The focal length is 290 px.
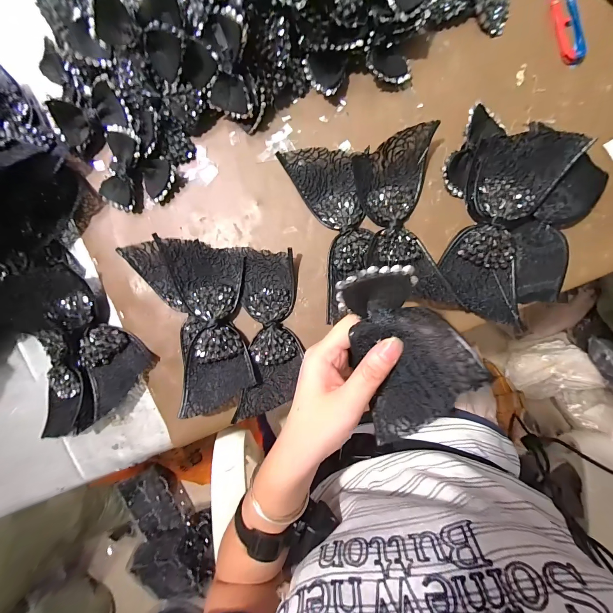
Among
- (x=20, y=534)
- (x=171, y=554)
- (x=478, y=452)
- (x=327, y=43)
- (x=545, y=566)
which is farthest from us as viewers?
(x=171, y=554)

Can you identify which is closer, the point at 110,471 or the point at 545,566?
the point at 545,566

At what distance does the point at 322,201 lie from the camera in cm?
35.3

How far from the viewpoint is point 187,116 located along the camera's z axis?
34.6 centimetres

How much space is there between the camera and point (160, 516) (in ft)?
3.517

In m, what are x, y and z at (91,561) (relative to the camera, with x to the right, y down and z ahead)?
(-0.825, 0.979, 1.108)

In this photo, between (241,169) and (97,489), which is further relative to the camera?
(97,489)

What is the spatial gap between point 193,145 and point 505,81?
1.251 ft

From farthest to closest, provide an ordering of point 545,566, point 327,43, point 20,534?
point 20,534 > point 327,43 > point 545,566

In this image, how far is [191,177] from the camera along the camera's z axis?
1.235 feet

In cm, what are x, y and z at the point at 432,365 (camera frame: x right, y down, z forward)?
(8.6, 4.0, 19.7)

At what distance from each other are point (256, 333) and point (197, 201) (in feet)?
0.617

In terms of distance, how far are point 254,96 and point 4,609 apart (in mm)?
1490

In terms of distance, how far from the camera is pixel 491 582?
0.195 meters

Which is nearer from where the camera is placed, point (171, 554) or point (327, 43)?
point (327, 43)

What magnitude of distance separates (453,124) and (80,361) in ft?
1.785

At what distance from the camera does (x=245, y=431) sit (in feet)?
1.487

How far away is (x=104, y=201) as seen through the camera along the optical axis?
1.225 ft

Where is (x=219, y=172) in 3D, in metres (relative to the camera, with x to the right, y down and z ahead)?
(-0.111, -0.171, 0.369)

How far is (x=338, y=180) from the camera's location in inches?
13.86

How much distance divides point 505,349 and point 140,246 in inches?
44.76

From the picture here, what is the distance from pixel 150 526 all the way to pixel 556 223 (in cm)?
146.9

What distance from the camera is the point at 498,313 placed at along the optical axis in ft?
1.042
